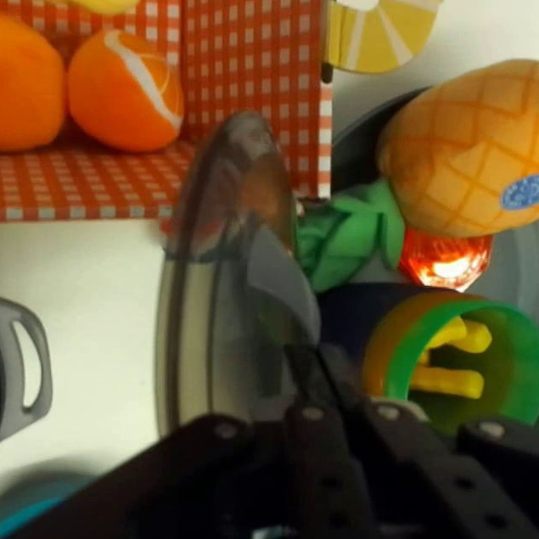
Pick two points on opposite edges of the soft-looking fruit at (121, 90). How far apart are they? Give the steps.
True size: about 4.8 cm
Endpoints: (68, 90), (182, 90)
Size in pixels = 182 - 68 = 114 px
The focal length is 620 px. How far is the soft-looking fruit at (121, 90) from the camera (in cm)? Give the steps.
Depth = focal length * true size / size in pixels = 620 * 4.8 / 114 = 26.1 cm
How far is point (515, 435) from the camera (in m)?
0.12
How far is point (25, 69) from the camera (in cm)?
25.1
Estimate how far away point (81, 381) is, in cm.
33.5
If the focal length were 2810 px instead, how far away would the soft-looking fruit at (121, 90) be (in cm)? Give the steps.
Depth = focal length * true size / size in pixels = 2810 * 4.8 / 114 = 118.3 cm
